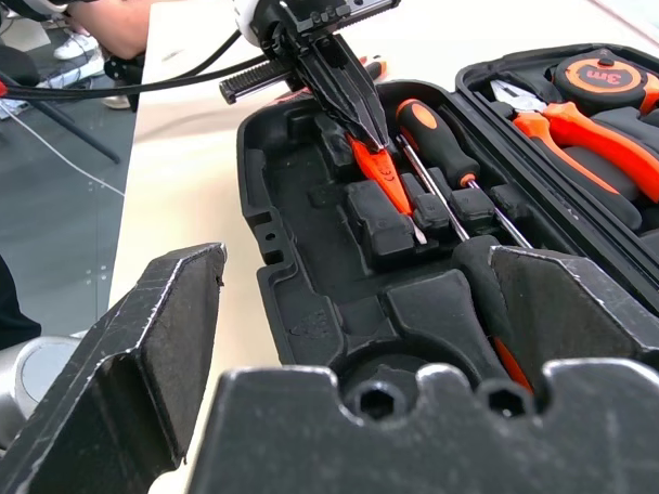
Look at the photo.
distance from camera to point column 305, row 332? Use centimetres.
Depth: 16.8 centimetres.
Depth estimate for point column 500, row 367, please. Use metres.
0.154 metres or so.
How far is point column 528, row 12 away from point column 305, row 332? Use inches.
That's roughly 17.5 inches.
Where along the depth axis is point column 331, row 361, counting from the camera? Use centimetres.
Maybe 16.0 centimetres.
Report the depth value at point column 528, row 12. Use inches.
Point column 528, row 12 sits about 17.3 inches away.
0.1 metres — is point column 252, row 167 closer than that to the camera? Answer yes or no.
no
